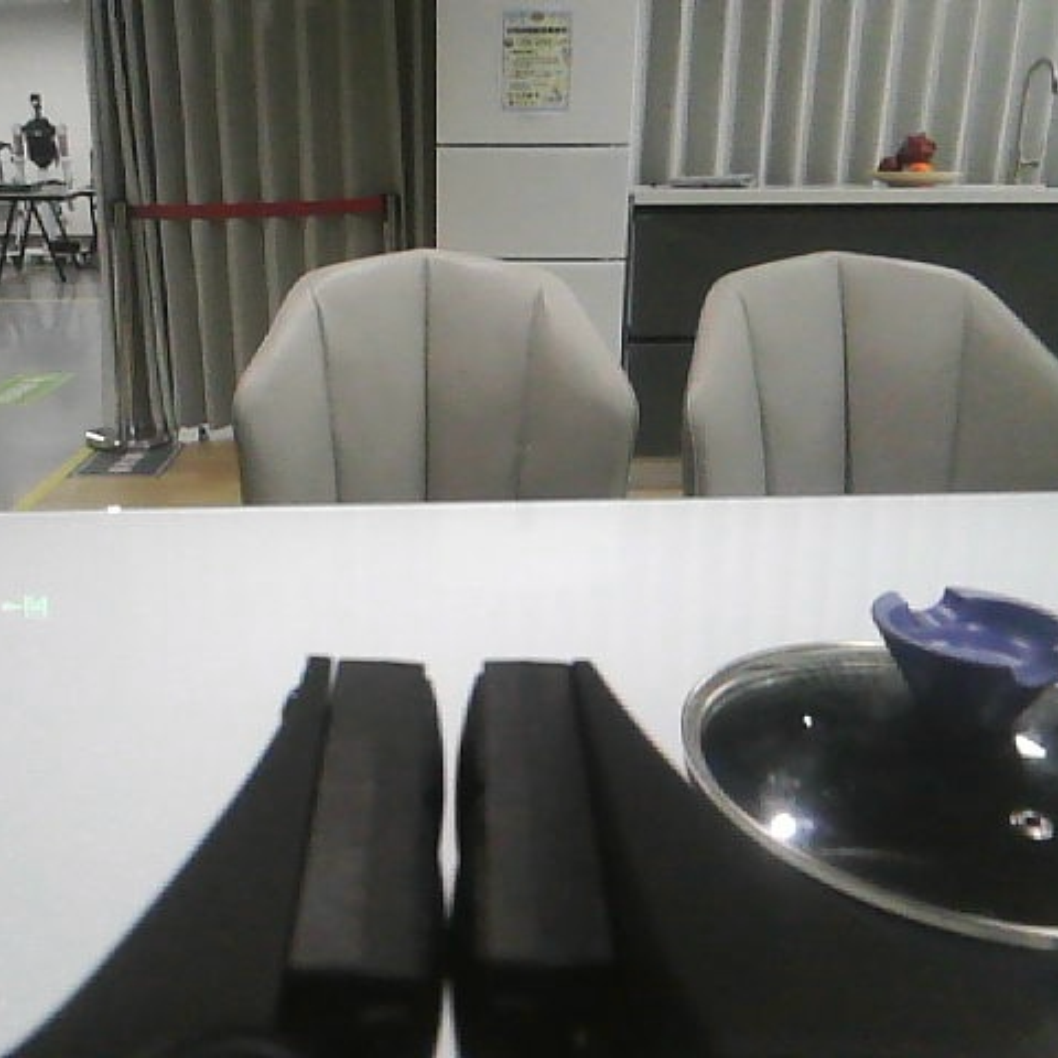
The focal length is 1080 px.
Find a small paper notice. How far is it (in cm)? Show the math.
Position in the image: (534, 62)
Edges: (501, 60), (571, 60)
Span in pixels = 571 − 501 = 70 px
Actual span ≈ 19.6 cm
Distance from the camera = focal length × actual span / span in pixels = 1080 × 19.6 / 70 = 302.4 cm
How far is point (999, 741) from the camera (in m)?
0.328
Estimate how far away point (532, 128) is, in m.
3.080
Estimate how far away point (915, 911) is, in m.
0.279
